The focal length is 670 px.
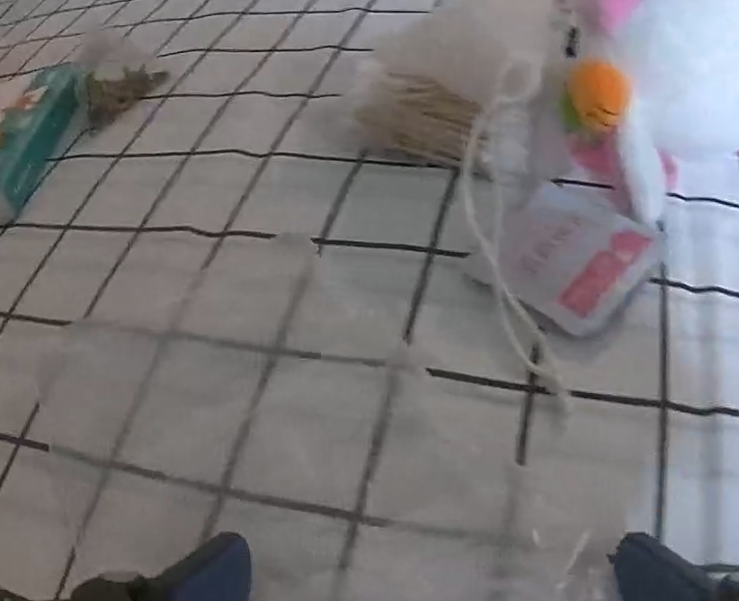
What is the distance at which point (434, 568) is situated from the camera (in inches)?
6.00

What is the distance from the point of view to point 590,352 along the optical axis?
0.189 meters

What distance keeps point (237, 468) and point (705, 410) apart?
133 mm

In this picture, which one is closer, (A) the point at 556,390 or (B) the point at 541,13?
(A) the point at 556,390

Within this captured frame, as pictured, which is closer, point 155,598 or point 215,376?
point 155,598

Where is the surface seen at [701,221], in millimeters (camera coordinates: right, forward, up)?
(119, 221, 31)

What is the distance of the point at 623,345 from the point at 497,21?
129mm

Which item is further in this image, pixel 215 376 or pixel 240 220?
pixel 240 220

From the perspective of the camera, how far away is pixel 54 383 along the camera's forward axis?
207mm

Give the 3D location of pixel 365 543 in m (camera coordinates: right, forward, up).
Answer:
(-0.002, 0.159, -0.060)

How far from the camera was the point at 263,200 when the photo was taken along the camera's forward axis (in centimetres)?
25.2

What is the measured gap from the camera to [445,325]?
0.662 ft

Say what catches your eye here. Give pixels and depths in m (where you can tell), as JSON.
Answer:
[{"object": "plush", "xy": [694, 44], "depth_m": 0.187}, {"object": "clear plastic bag", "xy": [307, 456]}]

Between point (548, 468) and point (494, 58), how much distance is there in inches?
5.44

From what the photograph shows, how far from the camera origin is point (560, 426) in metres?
0.174

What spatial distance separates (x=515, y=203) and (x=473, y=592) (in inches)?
5.43

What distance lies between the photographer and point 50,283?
240 millimetres

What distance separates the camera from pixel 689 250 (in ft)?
0.695
